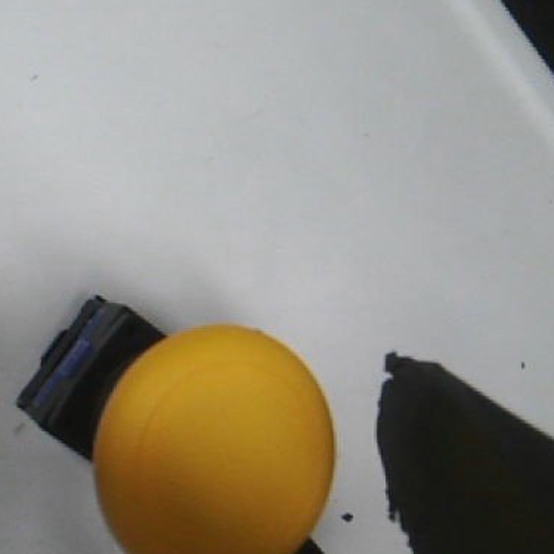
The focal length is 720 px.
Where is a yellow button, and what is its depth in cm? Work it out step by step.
Position in the image: (213, 452)
Opposite edges: (99, 496), (332, 419)
Size in pixels = √((332 − 99)² + (496 − 419)²) = 245 px
Real size ≈ 3.9 cm
Distance from the camera = focal length × real size / size in pixels = 720 × 3.9 / 245 = 11.5 cm
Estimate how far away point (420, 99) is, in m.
0.220
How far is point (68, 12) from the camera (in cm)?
18.4
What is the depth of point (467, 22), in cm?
22.8
